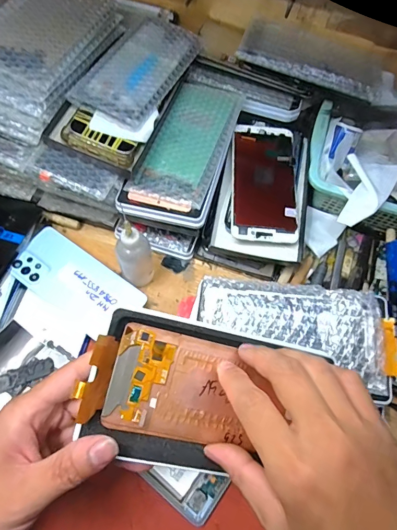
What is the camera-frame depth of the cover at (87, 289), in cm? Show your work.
Edge pixels: (38, 233), (140, 309)
Physical size across the view ≈ 14.4 cm
Size in pixels = √((140 - 38)² + (309 - 233)²) = 127 px
Focal length ≈ 370 px
Depth = focal length · physical size / size in pixels = 370 · 14.4 / 127 = 42.0 cm
